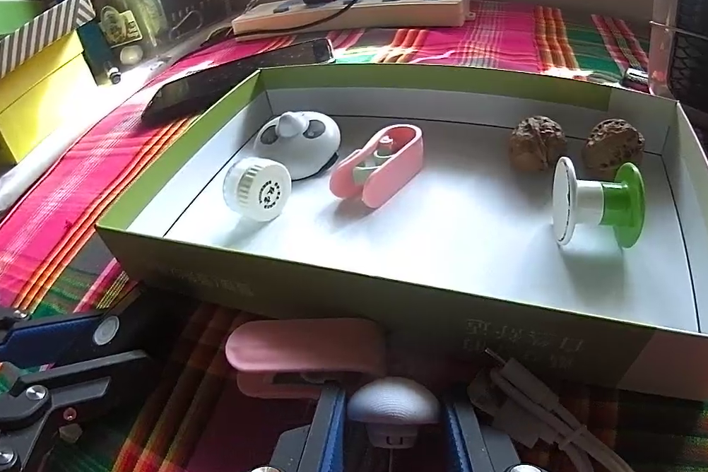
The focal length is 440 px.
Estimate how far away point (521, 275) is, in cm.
15.6
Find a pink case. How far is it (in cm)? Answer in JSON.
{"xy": [378, 188], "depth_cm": 18.3}
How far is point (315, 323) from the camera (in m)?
0.127
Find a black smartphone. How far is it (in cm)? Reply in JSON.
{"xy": [189, 95], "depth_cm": 29.0}
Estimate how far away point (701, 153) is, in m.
0.141
